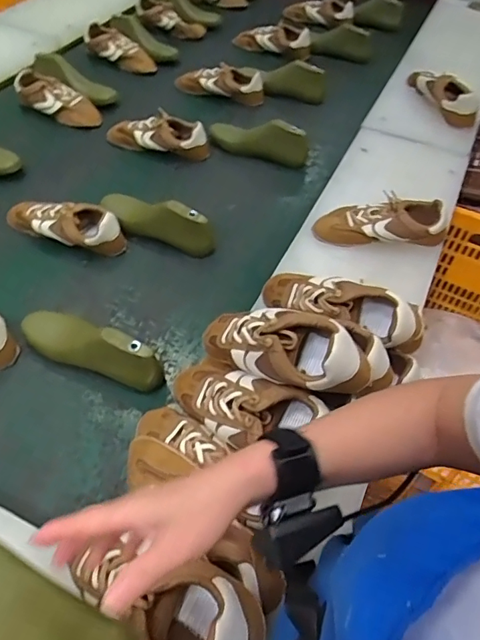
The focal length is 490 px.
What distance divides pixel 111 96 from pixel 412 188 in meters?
0.741

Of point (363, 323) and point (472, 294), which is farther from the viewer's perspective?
point (472, 294)

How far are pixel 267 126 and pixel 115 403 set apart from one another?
2.176ft

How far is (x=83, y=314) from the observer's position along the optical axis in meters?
0.806

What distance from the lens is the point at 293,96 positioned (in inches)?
49.57

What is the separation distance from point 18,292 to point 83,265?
0.116 m

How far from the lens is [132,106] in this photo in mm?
1271

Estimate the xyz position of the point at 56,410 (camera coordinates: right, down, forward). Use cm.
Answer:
(-25.5, 12.6, 68.0)

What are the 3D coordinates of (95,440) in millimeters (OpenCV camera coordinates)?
(-194, 162, 655)

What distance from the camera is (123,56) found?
128.1cm

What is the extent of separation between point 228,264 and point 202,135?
337mm

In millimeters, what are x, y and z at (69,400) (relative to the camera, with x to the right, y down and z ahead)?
(-239, 113, 688)

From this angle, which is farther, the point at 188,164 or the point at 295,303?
the point at 188,164

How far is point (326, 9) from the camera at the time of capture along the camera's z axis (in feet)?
5.208

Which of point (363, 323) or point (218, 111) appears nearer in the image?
point (363, 323)

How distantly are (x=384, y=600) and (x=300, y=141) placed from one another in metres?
0.979

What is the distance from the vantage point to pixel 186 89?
1254 mm

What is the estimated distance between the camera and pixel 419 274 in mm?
875

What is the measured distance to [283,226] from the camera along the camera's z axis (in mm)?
1034

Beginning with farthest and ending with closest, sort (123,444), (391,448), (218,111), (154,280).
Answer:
(218,111)
(154,280)
(123,444)
(391,448)

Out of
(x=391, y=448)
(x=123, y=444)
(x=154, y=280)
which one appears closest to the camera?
(x=391, y=448)

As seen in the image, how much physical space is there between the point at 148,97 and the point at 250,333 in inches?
37.53

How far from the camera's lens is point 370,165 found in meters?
1.068
